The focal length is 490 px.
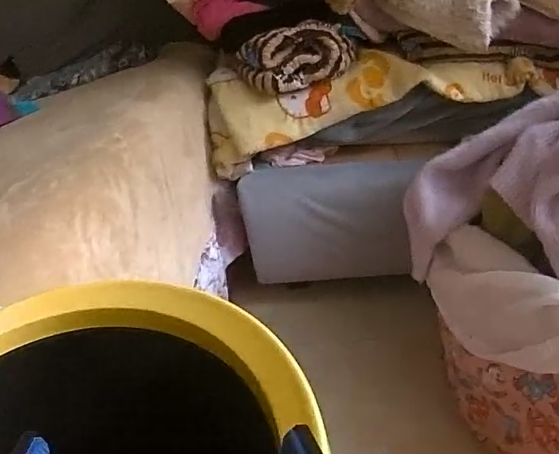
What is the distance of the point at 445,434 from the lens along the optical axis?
656 mm

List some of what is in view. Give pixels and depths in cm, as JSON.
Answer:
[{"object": "floor", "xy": [357, 360], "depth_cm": 80.8}]

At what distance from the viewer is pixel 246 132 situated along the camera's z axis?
2.836ft

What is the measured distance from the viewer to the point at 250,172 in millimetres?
896

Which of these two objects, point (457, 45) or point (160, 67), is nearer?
point (457, 45)

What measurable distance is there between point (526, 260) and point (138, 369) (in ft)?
1.489

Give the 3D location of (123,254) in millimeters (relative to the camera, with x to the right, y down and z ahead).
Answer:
(-179, 30, 544)

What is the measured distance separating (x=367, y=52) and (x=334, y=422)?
24.45 inches

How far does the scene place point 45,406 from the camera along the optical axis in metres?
0.264

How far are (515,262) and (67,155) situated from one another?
23.14 inches

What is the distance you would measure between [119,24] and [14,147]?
0.711m

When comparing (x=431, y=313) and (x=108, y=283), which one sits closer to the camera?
(x=108, y=283)

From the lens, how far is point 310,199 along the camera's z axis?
87.9 centimetres

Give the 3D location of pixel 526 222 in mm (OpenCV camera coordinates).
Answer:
(283, -18, 510)

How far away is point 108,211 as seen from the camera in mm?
553

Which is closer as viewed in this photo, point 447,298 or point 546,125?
point 546,125

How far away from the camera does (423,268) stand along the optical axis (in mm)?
661

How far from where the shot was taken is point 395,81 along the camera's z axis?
80.8 centimetres
